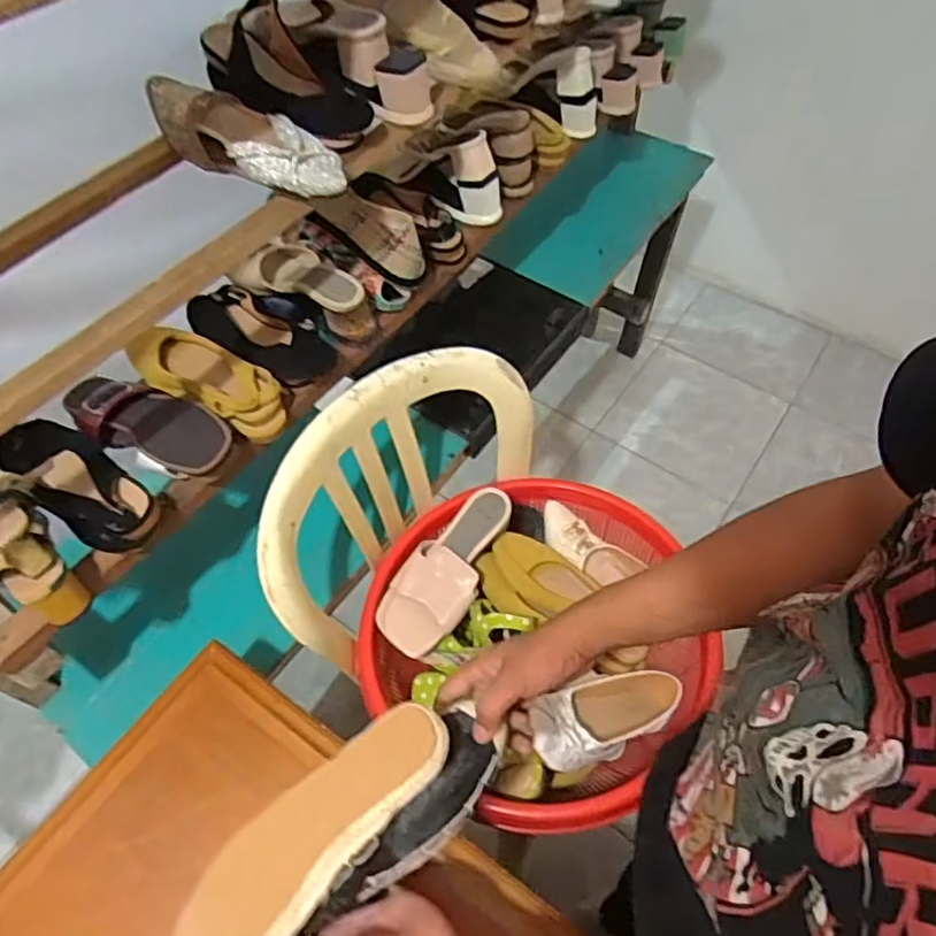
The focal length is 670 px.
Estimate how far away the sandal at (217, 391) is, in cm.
81.8
